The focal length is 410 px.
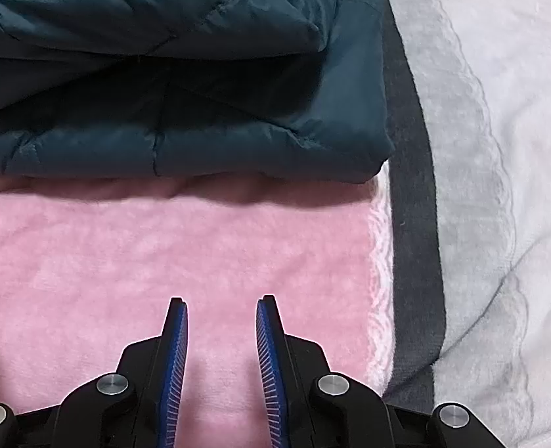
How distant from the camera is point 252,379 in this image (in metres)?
0.175

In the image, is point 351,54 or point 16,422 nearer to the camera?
point 16,422

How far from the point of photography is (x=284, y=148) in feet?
0.607

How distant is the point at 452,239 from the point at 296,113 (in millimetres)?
110

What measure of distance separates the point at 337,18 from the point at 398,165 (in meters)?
0.090

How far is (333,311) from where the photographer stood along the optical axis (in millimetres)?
190

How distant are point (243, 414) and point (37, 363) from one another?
0.108 metres

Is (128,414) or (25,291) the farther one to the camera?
(25,291)

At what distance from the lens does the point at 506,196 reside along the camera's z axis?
0.216 metres

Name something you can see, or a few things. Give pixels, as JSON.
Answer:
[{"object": "folded teal quilted jacket", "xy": [134, 56]}]

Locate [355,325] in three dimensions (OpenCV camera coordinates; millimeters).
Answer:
(39, 48, 186)

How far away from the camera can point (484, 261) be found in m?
0.200

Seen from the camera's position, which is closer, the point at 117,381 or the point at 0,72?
the point at 117,381

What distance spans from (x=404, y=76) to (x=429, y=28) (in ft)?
0.244

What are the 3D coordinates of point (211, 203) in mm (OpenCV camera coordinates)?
(-34, -11, 214)

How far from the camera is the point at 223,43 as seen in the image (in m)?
0.147

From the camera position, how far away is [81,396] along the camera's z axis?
0.069 metres

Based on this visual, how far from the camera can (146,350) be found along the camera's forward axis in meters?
0.093
